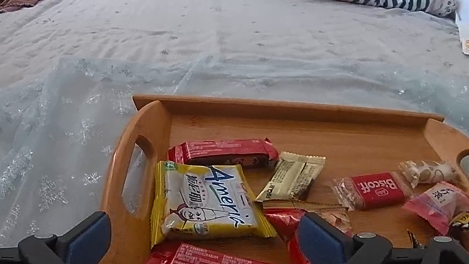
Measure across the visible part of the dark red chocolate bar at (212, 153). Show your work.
Real span ~ 9.5 cm
Opposite edges: (168, 153), (277, 153)
Span in the image = 277 - 168 = 109 px
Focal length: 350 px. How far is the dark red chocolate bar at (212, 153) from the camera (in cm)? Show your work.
Distance = focal length * real span / span in the image = 350 * 9.5 / 109 = 30.5 cm
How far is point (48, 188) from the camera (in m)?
0.259
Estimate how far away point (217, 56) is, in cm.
51.1
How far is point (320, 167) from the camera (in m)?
0.286
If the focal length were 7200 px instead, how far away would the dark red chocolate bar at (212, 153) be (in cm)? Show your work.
Distance = focal length * real span / span in the image = 7200 * 9.5 / 109 = 627.5 cm
